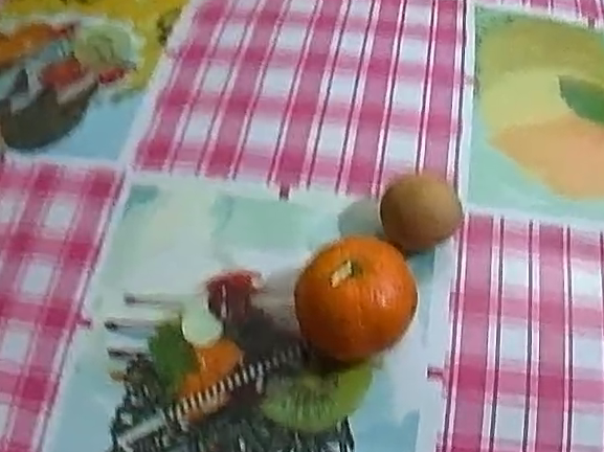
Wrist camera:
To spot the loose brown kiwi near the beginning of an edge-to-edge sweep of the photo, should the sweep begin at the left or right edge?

right

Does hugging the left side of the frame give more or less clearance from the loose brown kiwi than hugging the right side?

more

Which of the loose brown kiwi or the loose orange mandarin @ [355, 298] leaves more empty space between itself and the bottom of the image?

the loose brown kiwi

